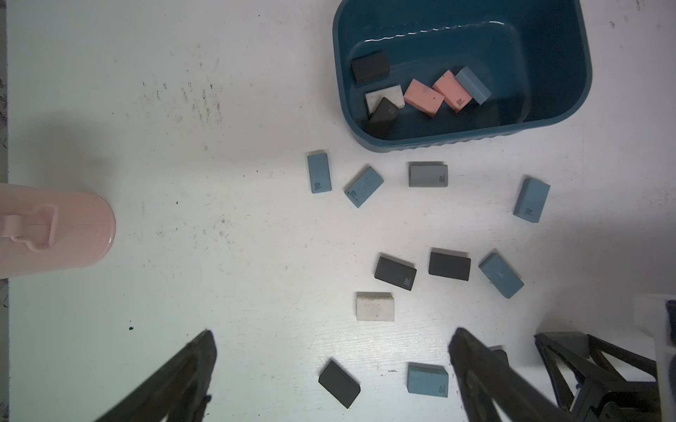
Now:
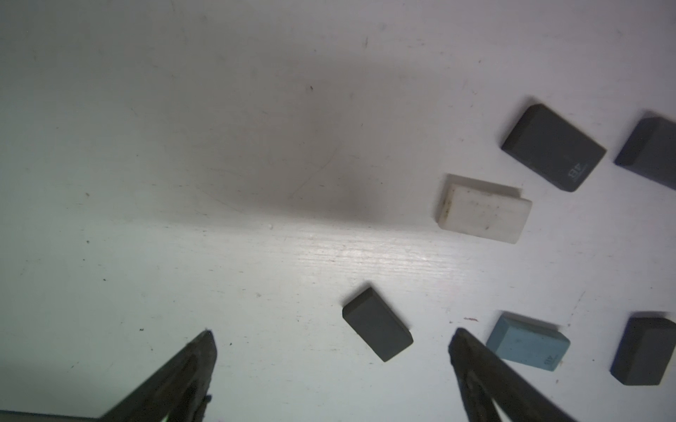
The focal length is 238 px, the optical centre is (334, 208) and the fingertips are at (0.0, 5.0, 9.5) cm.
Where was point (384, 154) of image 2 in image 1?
[323, 288]
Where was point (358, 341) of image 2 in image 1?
[331, 398]
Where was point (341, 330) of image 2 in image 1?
[320, 392]
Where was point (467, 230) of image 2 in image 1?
[368, 319]
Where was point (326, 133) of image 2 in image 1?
[295, 284]
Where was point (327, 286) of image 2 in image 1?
[308, 364]
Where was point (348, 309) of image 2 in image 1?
[321, 376]
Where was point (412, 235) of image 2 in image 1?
[346, 325]
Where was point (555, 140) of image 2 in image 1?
[393, 270]
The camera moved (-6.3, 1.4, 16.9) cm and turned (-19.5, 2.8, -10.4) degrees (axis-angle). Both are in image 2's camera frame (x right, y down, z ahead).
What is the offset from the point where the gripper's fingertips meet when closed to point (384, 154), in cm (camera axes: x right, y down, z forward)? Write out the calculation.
Same point in image 1: (323, 288)
Lens distortion: small
Without the rotation = (323, 288) rotated by (19.5, -2.8, 10.4) degrees = (306, 201)
Parallax in x = 306 - 384 = -78 px
Pixels from centre = 306 - 334 = -28 px
Depth = (focal length * move right - pixels from centre * move ahead) / parallax = (238 * (-6.3) - (-28) * 16.9) / (-78) = (-1499.4 - (-473.2)) / (-78) = -1026.2 / (-78) = 13.2 cm
Right of the camera ≈ 2.8 cm
Down from the camera ≈ -2.8 cm
From the fingertips = (right, down, depth) - fingertips = (2.8, -2.8, 13.2) - (0.0, 5.0, 9.5) = (2.8, -7.8, 3.7) cm
Between the fingers? no
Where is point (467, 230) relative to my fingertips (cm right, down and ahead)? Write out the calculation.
Same point in image 1: (368, 319)
Lens distortion: small
Without the rotation = (368, 319) rotated by (19.5, -2.8, 10.4) degrees = (342, 234)
Parallax in x = 342 - 467 = -125 px
Pixels from centre = 342 - 334 = 8 px
Depth = (focal length * move right - pixels from centre * move ahead) / parallax = (238 * (-6.3) - 8 * 16.9) / (-125) = (-1499.4 - 135.2) / (-125) = -1634.6 / (-125) = 13.1 cm
Right of the camera = (x - centre x) * depth / focal length = (467 - 334) * 13.1 / 238 = 7.3 cm
Down from the camera = (y - centre y) * depth / focal length = (230 - 208) * 13.1 / 238 = 1.2 cm
From the fingertips = (right, down, depth) - fingertips = (7.3, 1.2, 13.1) - (0.0, 5.0, 9.5) = (7.3, -3.8, 3.6) cm
Between the fingers? no
